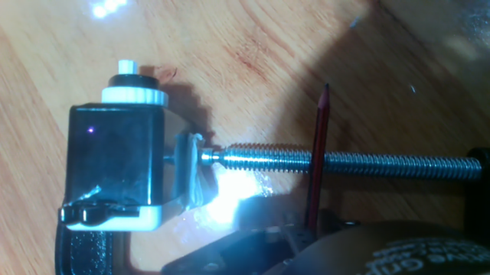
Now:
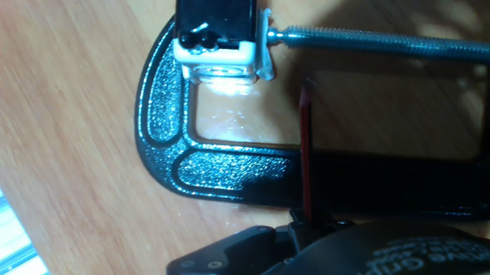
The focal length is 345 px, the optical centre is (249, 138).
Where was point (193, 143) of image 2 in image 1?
out of view
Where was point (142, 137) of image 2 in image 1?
out of view
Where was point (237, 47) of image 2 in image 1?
[137, 213]
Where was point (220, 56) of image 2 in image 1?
[118, 224]
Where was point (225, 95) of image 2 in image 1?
hidden
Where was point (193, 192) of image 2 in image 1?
out of view
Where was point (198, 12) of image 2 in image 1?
[91, 174]
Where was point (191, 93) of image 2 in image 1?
hidden
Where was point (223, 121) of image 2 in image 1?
[161, 249]
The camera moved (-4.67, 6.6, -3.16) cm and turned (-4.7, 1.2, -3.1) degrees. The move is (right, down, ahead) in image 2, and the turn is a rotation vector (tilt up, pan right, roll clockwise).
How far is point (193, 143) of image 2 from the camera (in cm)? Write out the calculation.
Same point in image 1: out of view, so can't triangulate
Depth ≈ 25.5 cm
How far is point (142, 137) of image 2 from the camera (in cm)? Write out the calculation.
Same point in image 1: out of view, so can't triangulate
Depth ≈ 25.5 cm
